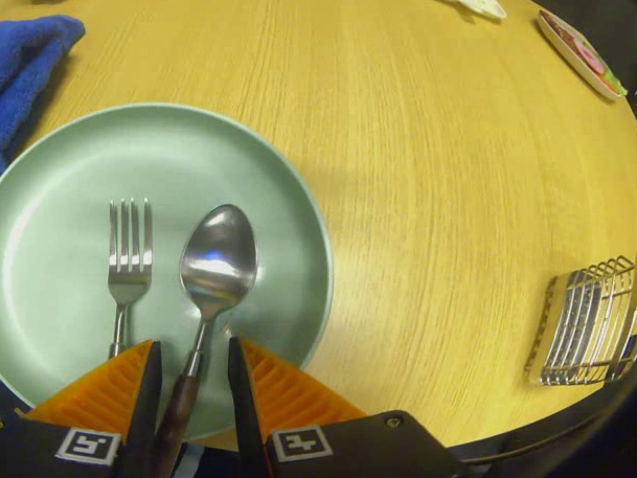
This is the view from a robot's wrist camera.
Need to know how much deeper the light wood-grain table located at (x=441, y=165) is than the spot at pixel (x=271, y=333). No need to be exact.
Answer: 6 centimeters
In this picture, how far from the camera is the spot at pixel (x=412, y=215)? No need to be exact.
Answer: 22 centimeters
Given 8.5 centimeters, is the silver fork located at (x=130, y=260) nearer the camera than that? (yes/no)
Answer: no
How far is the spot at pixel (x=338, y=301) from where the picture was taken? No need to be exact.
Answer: 19 centimeters
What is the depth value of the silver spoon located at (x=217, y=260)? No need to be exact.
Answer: 17 centimeters
